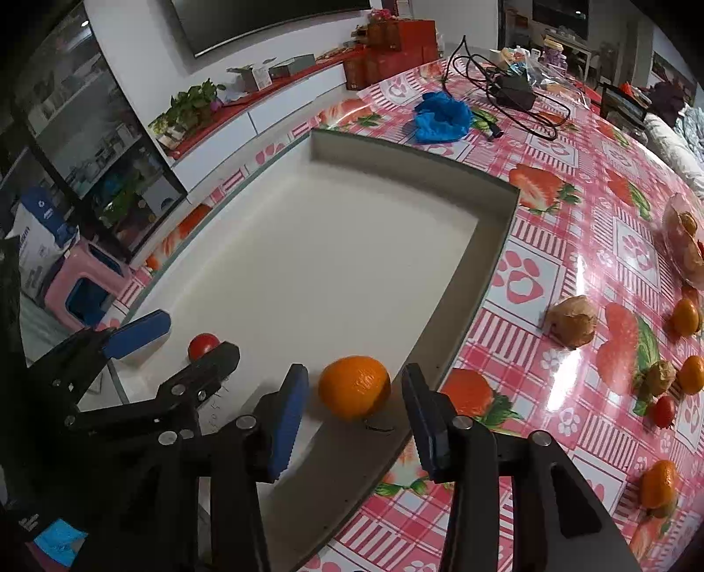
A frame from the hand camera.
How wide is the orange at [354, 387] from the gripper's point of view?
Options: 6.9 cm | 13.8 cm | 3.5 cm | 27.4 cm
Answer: 3.5 cm
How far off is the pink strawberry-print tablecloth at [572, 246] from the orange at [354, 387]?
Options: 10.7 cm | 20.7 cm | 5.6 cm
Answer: 20.7 cm
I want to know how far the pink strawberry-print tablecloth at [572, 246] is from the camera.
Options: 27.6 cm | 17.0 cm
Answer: 17.0 cm
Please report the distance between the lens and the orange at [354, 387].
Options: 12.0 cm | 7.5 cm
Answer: 12.0 cm
